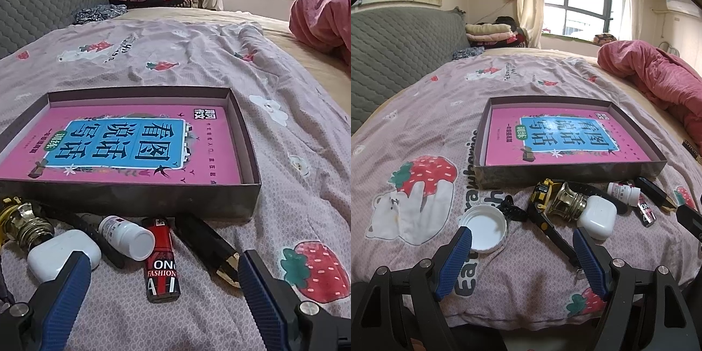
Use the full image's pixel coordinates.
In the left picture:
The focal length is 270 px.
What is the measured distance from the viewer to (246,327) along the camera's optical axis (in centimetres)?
15.8

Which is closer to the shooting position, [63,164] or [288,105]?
[63,164]

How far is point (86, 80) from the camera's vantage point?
20.15 inches

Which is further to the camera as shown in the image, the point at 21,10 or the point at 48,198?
the point at 21,10

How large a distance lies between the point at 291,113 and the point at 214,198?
282 mm

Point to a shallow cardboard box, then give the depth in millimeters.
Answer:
[121,198], 230 millimeters

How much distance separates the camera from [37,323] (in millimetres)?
64

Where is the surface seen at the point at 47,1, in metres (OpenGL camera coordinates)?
(-0.607, 0.854, -0.995)

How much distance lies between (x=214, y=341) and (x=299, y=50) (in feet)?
3.171

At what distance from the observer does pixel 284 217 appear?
0.228 metres

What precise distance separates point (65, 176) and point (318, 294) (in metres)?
0.268

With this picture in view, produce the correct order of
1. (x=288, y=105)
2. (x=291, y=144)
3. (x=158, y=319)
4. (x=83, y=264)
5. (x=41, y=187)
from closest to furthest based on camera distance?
1. (x=83, y=264)
2. (x=158, y=319)
3. (x=41, y=187)
4. (x=291, y=144)
5. (x=288, y=105)

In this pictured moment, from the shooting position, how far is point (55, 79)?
529 millimetres

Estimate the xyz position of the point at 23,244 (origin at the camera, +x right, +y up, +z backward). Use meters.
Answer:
(-0.128, -0.058, -0.195)

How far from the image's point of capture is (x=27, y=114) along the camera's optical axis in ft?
1.165

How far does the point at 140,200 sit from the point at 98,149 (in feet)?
0.380

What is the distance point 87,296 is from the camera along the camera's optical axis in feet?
0.587

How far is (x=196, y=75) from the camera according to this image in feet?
1.726

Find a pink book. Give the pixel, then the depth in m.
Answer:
(121, 146), 0.316 m

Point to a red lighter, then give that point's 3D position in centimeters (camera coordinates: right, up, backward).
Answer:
[162, 264], at (-1.0, -6.8, -19.8)
